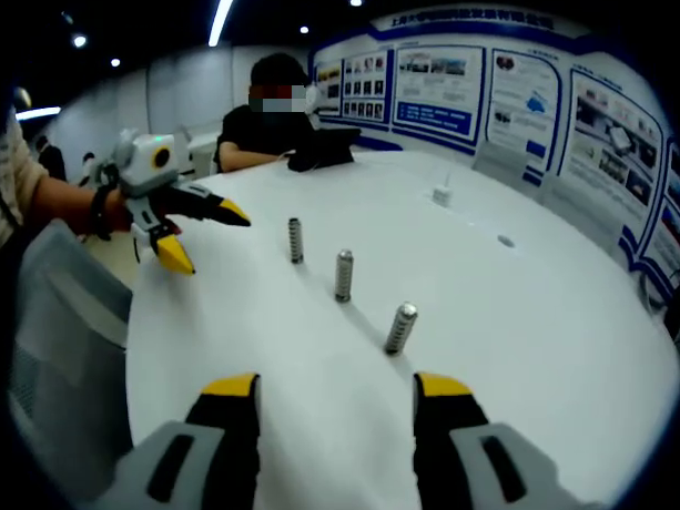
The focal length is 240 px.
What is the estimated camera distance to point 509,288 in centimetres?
25.9

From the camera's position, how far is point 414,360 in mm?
182

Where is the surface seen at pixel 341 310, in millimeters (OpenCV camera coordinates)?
(1, 56, 227)

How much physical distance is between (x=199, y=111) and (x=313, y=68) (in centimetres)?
223.2

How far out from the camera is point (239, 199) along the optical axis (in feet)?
1.512

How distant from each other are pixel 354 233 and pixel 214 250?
0.210 meters

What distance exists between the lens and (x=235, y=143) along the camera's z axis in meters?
0.691

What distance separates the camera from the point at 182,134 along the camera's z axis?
9.761ft

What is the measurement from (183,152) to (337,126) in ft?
9.003

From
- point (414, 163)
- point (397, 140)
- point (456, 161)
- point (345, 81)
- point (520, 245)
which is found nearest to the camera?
point (520, 245)

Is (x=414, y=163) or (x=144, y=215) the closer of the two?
(x=144, y=215)

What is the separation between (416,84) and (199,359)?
2.842 m

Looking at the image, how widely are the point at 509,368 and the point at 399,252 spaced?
0.680 feet

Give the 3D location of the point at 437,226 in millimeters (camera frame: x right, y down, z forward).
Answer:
(173, -52, 388)

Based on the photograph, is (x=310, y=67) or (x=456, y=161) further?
(x=310, y=67)

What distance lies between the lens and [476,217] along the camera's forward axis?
1.438 feet

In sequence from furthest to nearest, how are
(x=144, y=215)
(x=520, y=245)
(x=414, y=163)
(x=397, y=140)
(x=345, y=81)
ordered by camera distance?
1. (x=345, y=81)
2. (x=397, y=140)
3. (x=414, y=163)
4. (x=520, y=245)
5. (x=144, y=215)

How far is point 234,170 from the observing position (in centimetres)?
66.9

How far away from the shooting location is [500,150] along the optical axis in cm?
138.0

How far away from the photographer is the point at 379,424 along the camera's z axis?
5.35 inches

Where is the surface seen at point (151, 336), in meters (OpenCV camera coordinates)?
(-0.200, 0.083, 0.176)

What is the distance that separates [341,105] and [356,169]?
10.939 ft

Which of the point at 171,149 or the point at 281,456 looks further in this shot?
the point at 171,149
